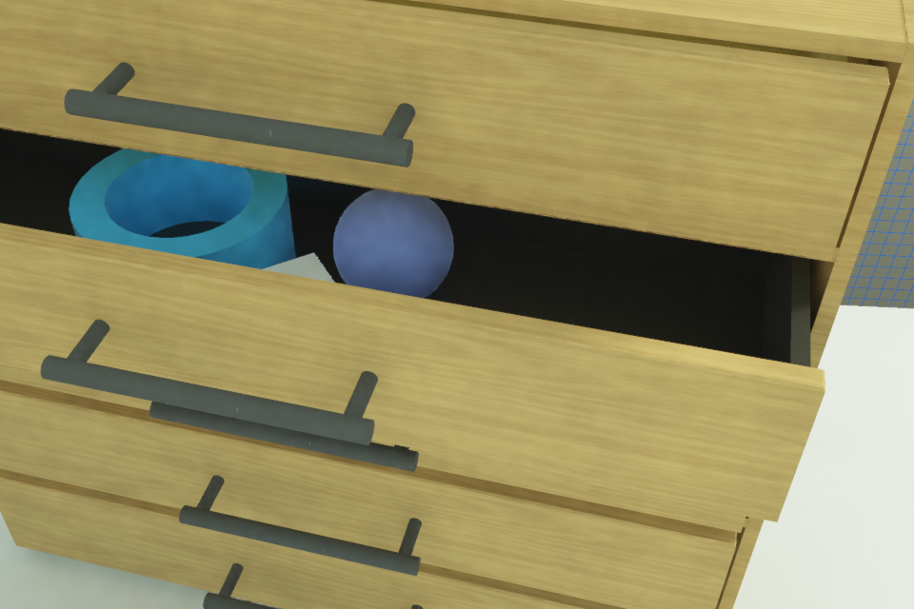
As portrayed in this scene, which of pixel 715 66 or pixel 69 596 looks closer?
pixel 715 66

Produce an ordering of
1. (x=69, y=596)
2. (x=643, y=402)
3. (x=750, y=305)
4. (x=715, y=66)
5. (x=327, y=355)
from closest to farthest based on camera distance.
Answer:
(x=715, y=66) < (x=643, y=402) < (x=327, y=355) < (x=750, y=305) < (x=69, y=596)

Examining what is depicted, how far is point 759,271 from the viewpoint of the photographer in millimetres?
564

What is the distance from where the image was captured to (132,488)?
0.684 m

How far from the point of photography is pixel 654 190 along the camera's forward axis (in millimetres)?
432

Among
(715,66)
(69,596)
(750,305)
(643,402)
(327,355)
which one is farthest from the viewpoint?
(69,596)

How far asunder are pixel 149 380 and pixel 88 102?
0.119m

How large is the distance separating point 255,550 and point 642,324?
31.9 centimetres

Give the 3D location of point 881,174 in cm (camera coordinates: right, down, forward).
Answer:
(16.9, -5.2, 41.5)

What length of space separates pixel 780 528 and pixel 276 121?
1.851 feet

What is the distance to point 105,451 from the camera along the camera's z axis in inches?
26.09

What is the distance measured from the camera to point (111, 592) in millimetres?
759

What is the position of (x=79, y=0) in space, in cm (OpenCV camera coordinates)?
(-16.0, -12.9, 44.0)

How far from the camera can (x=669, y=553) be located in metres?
0.589

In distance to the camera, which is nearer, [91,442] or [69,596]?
[91,442]

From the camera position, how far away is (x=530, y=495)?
59.4 cm

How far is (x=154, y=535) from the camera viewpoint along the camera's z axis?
0.716 meters

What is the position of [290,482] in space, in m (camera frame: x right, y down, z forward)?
(-0.102, 0.109, 0.635)

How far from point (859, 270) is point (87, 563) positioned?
0.970 meters

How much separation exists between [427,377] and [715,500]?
136 millimetres

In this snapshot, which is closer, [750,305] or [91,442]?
[750,305]

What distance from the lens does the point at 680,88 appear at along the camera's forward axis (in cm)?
39.9

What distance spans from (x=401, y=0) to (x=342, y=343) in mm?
233
